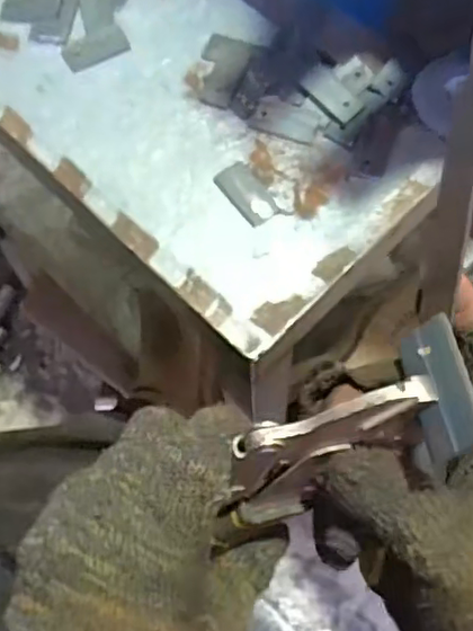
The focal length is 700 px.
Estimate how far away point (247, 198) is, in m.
0.48
